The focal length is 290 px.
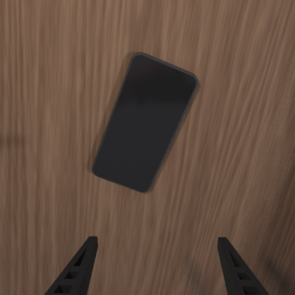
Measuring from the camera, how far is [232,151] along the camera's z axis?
11.95 inches

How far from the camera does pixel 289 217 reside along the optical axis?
33.2 cm

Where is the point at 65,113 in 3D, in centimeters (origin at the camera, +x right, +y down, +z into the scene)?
(-8.5, -3.6, 29.9)

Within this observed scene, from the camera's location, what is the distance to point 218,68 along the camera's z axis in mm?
270

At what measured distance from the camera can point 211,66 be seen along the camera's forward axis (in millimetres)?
269

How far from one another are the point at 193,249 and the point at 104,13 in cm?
28.5

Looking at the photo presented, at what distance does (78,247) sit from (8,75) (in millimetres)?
218

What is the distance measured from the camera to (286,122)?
287 mm

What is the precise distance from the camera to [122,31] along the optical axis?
263 mm

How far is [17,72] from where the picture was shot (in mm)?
285

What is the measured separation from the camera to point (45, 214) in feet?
1.152

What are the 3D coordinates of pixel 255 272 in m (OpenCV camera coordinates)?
(0.137, 0.158, 0.367)

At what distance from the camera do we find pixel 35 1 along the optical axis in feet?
0.845

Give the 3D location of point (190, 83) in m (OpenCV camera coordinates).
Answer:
(0.042, -0.061, 0.269)
